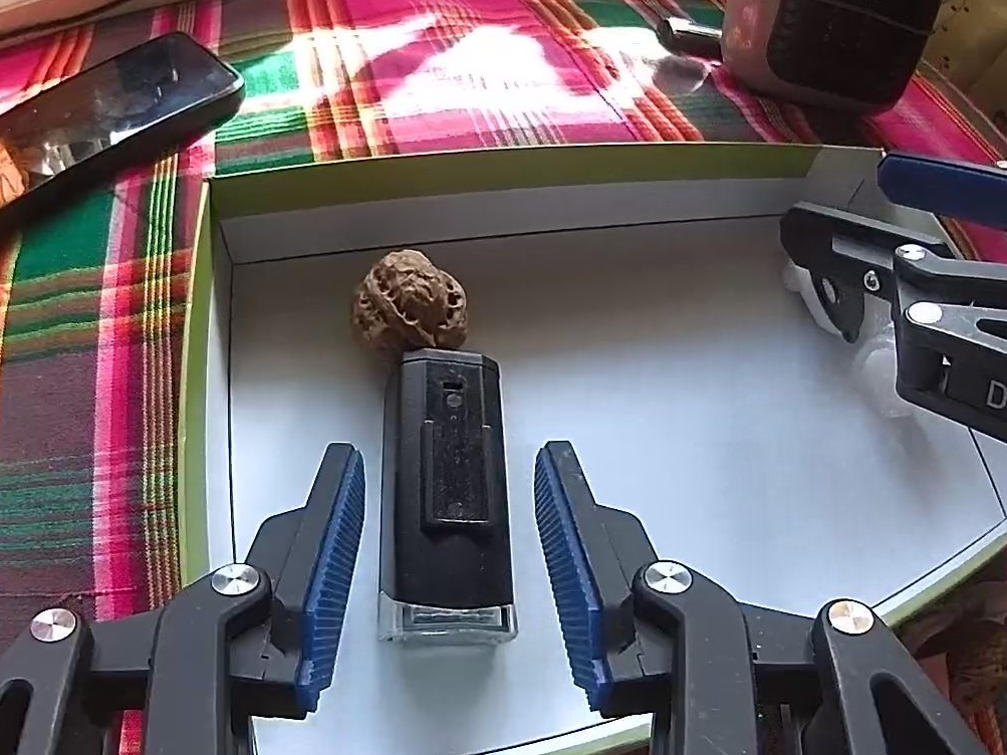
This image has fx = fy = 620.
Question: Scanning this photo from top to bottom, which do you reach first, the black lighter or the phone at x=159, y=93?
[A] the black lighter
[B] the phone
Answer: [B]

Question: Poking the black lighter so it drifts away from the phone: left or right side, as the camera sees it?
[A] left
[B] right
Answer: [A]

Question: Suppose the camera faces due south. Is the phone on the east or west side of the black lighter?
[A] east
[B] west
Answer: [A]

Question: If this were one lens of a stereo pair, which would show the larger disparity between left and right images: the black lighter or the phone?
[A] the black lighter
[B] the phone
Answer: [A]

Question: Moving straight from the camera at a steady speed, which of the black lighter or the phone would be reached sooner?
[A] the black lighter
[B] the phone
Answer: [A]

